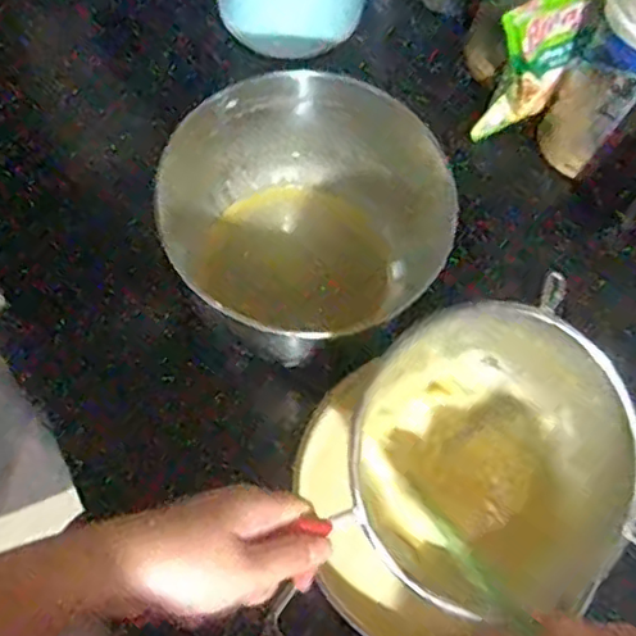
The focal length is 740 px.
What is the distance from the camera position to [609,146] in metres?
0.69

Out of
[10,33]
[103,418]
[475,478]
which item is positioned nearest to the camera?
[475,478]

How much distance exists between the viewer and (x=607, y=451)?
0.50 meters

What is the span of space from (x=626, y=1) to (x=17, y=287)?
70.7 cm

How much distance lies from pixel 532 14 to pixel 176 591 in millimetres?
518

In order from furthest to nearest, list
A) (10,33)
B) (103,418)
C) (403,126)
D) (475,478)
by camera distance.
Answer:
(10,33) → (103,418) → (403,126) → (475,478)

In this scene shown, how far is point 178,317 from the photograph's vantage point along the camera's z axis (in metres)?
0.72

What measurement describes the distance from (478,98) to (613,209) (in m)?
0.18

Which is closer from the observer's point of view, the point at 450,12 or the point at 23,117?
the point at 450,12

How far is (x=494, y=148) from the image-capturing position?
755mm

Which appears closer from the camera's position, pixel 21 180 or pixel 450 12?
pixel 450 12

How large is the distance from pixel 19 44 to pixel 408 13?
17.34 inches

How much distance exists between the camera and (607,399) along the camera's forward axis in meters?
0.49

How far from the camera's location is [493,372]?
0.50 meters

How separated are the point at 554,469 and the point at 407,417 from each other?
0.10 metres

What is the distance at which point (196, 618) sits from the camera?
0.37 metres

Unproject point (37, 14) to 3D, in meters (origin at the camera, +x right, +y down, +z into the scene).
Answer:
(-0.317, -0.343, 0.801)

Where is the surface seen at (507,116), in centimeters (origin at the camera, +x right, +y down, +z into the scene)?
(18.0, -19.5, 71.7)

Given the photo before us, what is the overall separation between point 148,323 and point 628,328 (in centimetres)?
44.3

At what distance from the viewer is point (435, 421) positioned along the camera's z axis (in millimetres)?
495

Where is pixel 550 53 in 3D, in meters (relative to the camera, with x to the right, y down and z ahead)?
(0.203, -0.234, 0.658)

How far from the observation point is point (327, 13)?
0.74m
